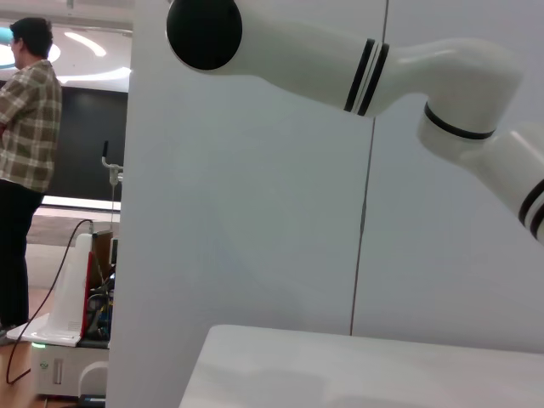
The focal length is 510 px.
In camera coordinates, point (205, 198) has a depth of 769 mm.
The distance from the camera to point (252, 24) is 368 mm.
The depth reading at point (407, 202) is 757 mm.
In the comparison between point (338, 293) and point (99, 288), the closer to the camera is point (338, 293).
